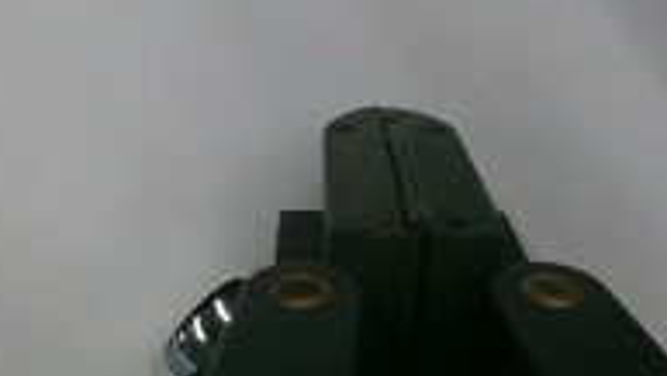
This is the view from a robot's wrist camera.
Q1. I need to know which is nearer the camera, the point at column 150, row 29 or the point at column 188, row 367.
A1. the point at column 188, row 367

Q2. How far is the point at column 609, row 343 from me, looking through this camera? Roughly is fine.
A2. 0.06 m

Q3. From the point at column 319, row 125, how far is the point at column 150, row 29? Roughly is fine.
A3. 0.03 m

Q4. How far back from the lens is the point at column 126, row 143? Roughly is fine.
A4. 0.12 m

